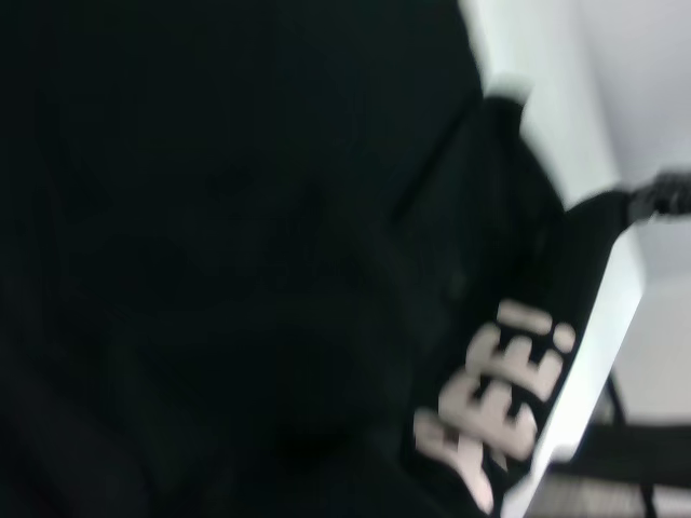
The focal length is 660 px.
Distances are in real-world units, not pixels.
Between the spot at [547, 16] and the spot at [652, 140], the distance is 0.195 m.
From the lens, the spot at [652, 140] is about 0.793 m away.
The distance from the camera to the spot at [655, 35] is 0.744 m.
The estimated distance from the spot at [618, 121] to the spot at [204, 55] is 0.635 m.
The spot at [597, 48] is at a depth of 0.784 m.
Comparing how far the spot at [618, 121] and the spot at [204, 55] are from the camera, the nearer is the spot at [204, 55].
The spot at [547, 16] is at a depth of 0.761 m.
